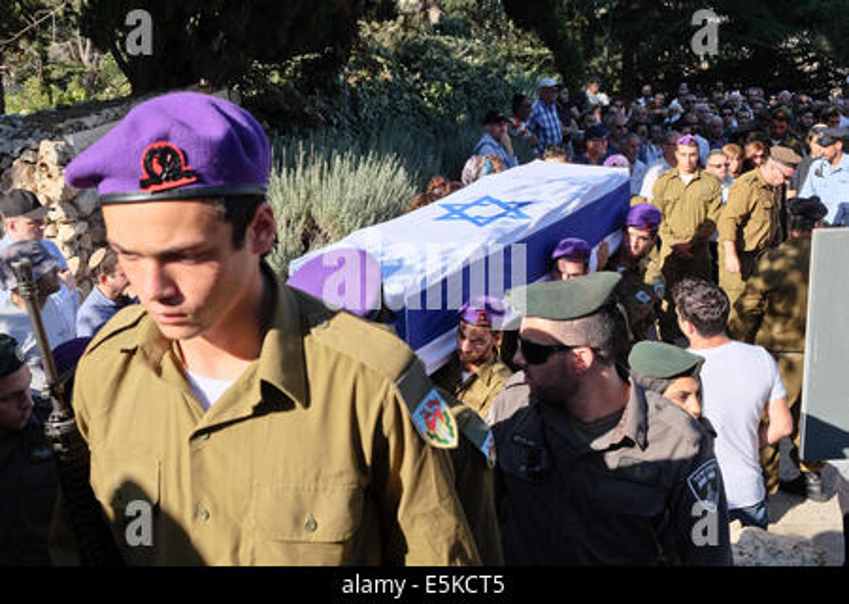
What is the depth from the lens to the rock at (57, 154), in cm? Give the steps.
Edges: (37, 154), (73, 154)
Real size parallel to the image plane ≈ 28.0 cm
Apparent size = 73 - 37 = 36 px
Focal length ≈ 900 px
Distance from the camera = focal length × real size / apparent size = 900 × 28.0 / 36 = 700.0 cm
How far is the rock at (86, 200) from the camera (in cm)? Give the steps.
Edges: (87, 189), (87, 215)
Real size parallel to the image plane ≈ 20.6 cm
Apparent size = 215 - 189 = 26 px
Distance from the camera = focal length × real size / apparent size = 900 × 20.6 / 26 = 713.1 cm
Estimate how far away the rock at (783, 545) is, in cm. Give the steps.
Edges: (731, 551), (822, 551)
Real size parallel to the image plane ≈ 33.4 cm
Apparent size = 822 - 731 = 91 px
Distance from the camera = focal length × real size / apparent size = 900 × 33.4 / 91 = 330.3 cm
